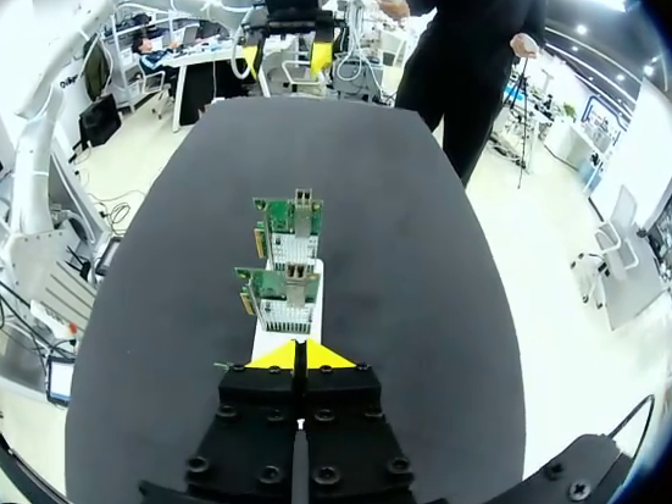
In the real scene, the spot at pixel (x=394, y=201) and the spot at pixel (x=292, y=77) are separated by 82 inches, point to point.
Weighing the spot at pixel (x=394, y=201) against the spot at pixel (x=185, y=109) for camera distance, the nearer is the spot at pixel (x=394, y=201).
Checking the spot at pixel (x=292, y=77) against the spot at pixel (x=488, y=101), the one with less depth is the spot at pixel (x=488, y=101).
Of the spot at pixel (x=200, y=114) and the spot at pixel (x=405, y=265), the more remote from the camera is the spot at pixel (x=200, y=114).
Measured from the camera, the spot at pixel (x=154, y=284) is 12 inches away.
